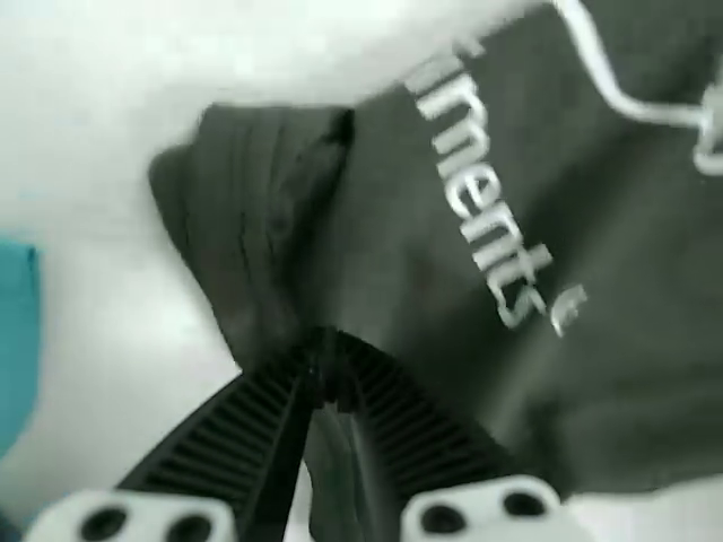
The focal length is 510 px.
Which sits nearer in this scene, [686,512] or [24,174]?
[24,174]

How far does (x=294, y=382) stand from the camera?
107mm

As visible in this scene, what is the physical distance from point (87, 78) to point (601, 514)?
0.729 feet

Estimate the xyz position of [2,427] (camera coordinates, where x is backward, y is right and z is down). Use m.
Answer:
(-0.153, -0.107, 0.047)

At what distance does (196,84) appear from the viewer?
124 mm

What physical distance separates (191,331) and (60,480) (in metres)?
0.082

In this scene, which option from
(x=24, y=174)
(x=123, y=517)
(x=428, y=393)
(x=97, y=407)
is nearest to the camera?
(x=123, y=517)

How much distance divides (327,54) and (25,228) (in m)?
0.093

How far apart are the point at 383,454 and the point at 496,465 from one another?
1.9 centimetres

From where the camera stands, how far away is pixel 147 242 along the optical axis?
0.142 m

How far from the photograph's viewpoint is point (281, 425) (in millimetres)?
95

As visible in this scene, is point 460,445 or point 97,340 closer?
point 460,445

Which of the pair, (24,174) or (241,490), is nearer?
(241,490)

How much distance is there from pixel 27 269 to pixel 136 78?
58 millimetres

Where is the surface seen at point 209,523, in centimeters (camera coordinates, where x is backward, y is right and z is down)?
(-7.2, -2.1, 3.5)

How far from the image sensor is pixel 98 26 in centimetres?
11.9

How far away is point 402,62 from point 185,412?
0.415 ft

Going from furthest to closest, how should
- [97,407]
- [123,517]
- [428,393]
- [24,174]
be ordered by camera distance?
[97,407], [24,174], [428,393], [123,517]

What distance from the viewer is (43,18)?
11.7 centimetres

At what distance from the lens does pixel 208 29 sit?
0.392 ft

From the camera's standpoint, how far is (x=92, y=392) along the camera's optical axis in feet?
0.535

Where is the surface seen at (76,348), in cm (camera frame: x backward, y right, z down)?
(-15.6, -8.6, 2.4)

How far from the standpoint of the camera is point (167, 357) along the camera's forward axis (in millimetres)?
158
